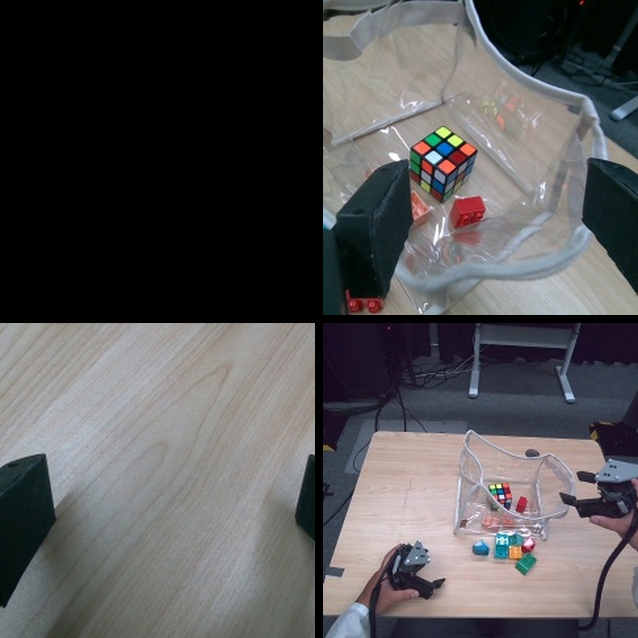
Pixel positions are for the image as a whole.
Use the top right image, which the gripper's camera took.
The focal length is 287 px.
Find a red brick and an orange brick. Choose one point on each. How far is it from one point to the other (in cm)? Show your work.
Red brick: pixel (469, 212), depth ≈ 30.8 cm
Orange brick: pixel (420, 207), depth ≈ 31.7 cm
Gap in the image plane ≈ 5.4 cm
Depth gap = 31.7 - 30.8 = 0.9 cm
Total distance = sqrt(gap in the image plane^2 + depth gap^2) = sqrt(5.4^2 + 0.9^2) = 5.5 cm
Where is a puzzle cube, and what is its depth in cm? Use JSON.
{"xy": [443, 162], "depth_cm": 31.3}
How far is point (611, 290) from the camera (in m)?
0.318
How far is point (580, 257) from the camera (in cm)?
33.7
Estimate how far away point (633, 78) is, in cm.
195.9
